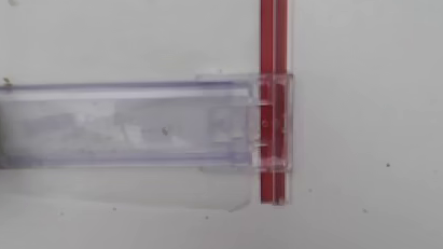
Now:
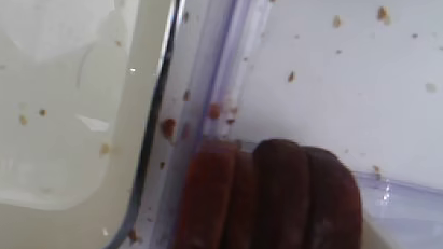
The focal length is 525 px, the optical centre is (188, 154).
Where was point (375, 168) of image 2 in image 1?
[5, 80]
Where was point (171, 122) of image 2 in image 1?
out of view
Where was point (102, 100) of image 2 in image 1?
out of view
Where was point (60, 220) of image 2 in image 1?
out of view
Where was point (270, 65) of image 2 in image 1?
out of view
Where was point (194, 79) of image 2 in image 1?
out of view
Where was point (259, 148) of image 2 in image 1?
out of view
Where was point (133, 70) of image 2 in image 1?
out of view
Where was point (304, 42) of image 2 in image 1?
out of view
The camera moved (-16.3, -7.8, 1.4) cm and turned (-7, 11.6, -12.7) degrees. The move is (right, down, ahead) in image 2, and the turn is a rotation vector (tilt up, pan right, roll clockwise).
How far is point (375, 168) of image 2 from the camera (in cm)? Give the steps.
Same point in image 1: (5, 80)
Lens distortion: small
Without the rotation = (5, 80) rotated by (7, -11.6, 12.7) degrees = (-101, -54)
Parallax in x = -101 − 375 = -476 px
Pixels from centre = -101 − 188 = -289 px
Depth = (focal length × move right − pixels from centre × move ahead) ÷ parallax = (525 × (-16.3) − (-289) × 1.4) ÷ (-476) = (-8557.5 − (-404.6)) ÷ (-476) = -8152.9 ÷ (-476) = 17.1 cm
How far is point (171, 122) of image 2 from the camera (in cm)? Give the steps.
Same point in image 1: out of view, so can't triangulate
Depth by eye ≈ 16.4 cm
